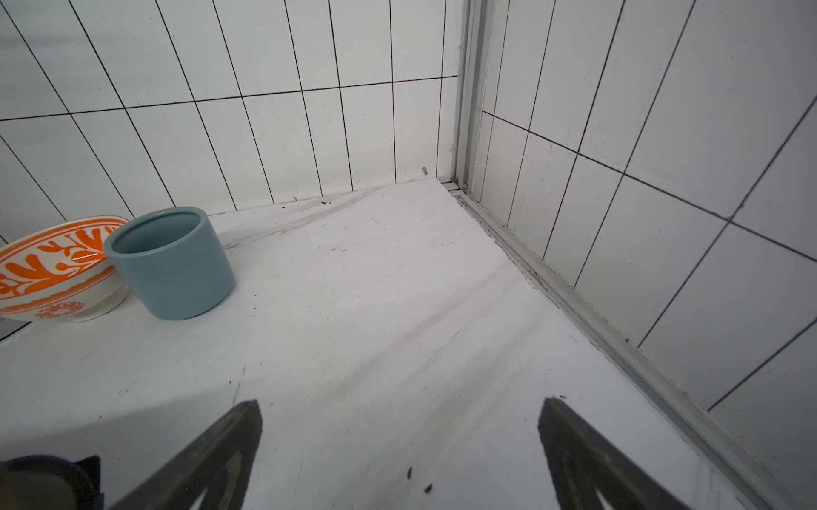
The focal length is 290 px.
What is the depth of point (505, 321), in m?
0.256
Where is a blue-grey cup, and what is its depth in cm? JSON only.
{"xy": [163, 250], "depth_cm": 22.0}
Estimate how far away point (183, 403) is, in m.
0.205
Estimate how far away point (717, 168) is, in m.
0.196
